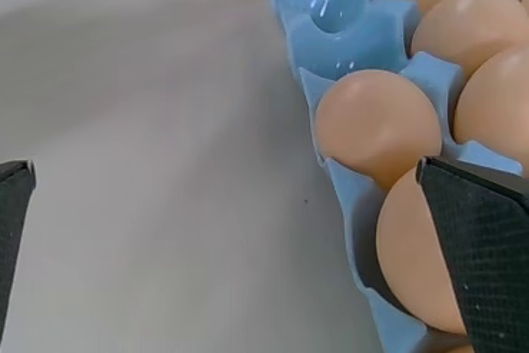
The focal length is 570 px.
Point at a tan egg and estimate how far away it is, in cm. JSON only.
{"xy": [375, 125], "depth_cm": 18.6}
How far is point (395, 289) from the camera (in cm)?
15.9
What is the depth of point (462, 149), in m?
0.192
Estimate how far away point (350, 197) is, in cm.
17.8
